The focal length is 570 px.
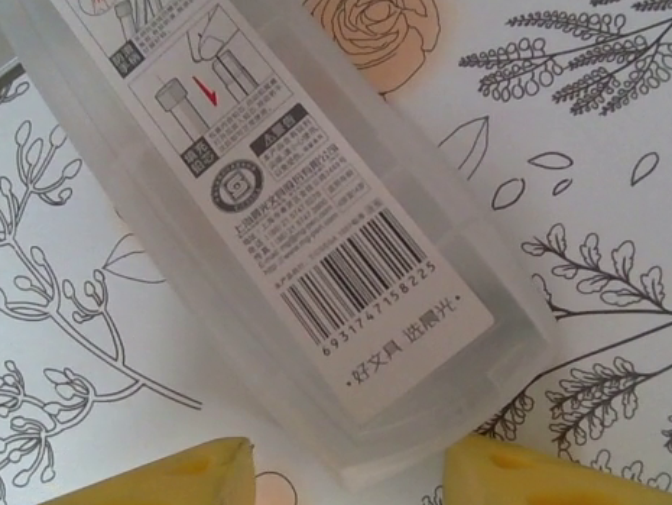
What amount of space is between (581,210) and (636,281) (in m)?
0.01

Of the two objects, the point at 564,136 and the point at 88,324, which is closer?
the point at 564,136

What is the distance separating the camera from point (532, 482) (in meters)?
0.07

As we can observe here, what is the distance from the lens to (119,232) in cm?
11.5

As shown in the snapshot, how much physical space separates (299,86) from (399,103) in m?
0.02

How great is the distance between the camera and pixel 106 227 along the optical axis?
116 millimetres

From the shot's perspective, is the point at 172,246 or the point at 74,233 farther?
the point at 74,233

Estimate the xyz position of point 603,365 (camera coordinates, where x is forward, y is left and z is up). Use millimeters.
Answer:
(89, -43, -18)

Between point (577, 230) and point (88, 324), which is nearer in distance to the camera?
point (577, 230)

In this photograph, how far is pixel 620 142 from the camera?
90 mm

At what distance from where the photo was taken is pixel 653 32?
9.0cm

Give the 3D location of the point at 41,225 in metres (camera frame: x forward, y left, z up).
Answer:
(0.120, 0.063, 0.006)

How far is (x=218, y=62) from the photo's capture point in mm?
90

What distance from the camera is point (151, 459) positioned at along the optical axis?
0.11 metres

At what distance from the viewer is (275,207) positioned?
0.287 feet

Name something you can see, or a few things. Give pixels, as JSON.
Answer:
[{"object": "clear plastic case", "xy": [268, 175]}]

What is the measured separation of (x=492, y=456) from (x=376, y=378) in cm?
2.0

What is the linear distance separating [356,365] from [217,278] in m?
0.03
